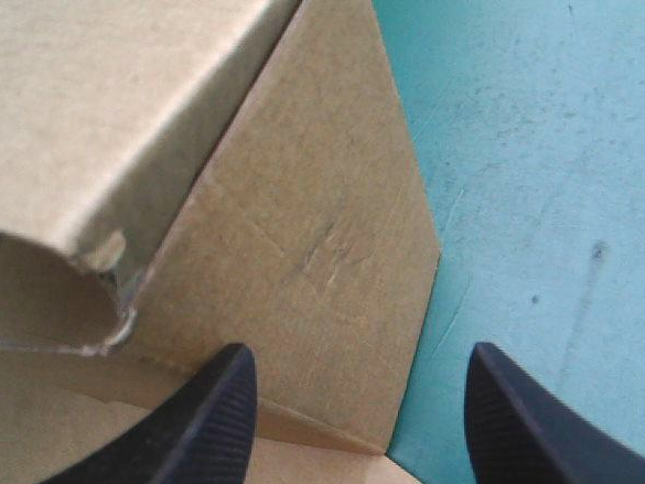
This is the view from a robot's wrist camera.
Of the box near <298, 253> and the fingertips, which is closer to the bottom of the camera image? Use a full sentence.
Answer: The fingertips are nearer the bottom of the camera image than the box near <298, 253>.
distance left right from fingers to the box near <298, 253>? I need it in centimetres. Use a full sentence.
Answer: The sideways correction needed to align the end effector with the box near <298, 253> is 1.4 centimetres left.
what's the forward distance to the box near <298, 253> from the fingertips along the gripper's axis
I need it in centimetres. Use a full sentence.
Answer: Only counting the approach direction, the box near <298, 253> is forward of the fingertip plane by 2.5 centimetres.
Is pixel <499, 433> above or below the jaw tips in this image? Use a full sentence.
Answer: Pixel <499, 433> appears below the jaw tips in the image.
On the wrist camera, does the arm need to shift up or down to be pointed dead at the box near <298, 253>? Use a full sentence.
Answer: For pointing at the box near <298, 253>, the required shift in the wrist image is up.
